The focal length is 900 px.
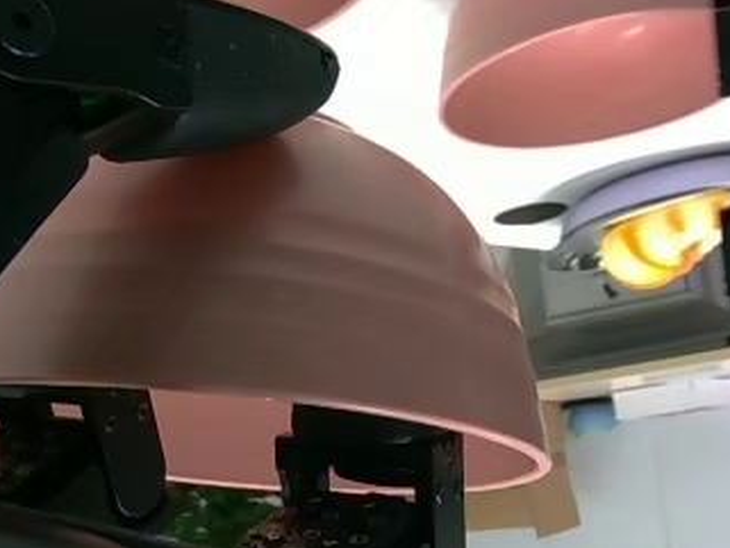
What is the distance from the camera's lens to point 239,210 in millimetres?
114

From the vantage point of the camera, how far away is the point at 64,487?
0.358ft

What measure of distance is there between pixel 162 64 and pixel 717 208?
1.838 feet

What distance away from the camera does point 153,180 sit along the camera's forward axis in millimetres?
114

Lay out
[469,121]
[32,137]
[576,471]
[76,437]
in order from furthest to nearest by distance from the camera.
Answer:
[576,471] → [469,121] → [76,437] → [32,137]

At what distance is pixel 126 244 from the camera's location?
108 mm

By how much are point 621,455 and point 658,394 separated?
9.46 inches

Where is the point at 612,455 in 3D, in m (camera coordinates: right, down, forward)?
(0.582, 0.428, 2.089)

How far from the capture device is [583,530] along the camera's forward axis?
2139mm

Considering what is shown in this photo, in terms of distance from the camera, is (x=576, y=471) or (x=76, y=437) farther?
(x=576, y=471)

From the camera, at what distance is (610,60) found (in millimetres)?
356

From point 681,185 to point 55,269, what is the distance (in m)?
0.508

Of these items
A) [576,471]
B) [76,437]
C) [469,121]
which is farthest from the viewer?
[576,471]

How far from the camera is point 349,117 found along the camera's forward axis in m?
0.477

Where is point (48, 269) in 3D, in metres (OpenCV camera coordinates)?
(-0.038, 0.000, 0.107)

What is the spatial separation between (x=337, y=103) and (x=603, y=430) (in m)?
1.798

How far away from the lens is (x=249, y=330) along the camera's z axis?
0.106 metres

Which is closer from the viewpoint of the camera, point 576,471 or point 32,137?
point 32,137

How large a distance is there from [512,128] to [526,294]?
161.9 cm

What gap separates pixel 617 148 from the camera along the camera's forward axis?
21.67 inches

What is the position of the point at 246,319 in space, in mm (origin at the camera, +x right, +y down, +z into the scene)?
(-14, 5, 106)

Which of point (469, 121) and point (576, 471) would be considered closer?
point (469, 121)
